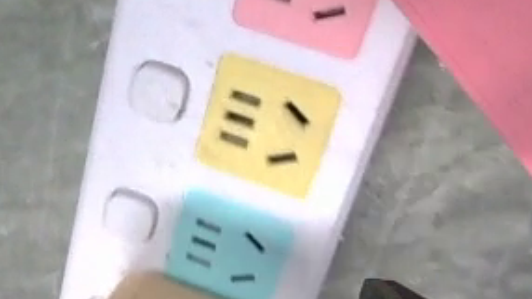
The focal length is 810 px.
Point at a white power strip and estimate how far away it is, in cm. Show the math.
Location: (259, 45)
Edges: (108, 53), (388, 107)
Size in the image = sqrt((388 - 108)^2 + (107 - 53)^2) = 285 px
Real size ≈ 7.7 cm
Depth = focal length * real size / size in the image = 810 * 7.7 / 285 = 21.9 cm
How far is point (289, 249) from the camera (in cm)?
23.3
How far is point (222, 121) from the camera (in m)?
0.22
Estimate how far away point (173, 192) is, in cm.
23.8
